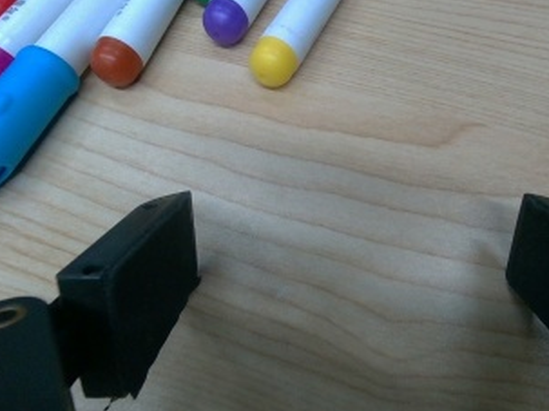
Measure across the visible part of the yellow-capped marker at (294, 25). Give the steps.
Actual span: about 1.4 cm
Endpoints: (278, 15), (314, 39)
Apparent span = sqrt((314 - 278)^2 + (39 - 15)^2) = 43 px
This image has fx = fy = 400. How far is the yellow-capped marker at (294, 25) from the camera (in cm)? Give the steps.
Distance from the camera = focal length * actual span / apparent span = 400 * 1.4 / 43 = 13.0 cm
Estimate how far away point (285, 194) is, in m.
0.114
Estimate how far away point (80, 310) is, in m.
0.060
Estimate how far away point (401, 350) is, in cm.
9.4
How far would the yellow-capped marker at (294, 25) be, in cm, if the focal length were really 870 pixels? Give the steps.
Distance from the camera = focal length * actual span / apparent span = 870 * 1.4 / 43 = 28.3 cm
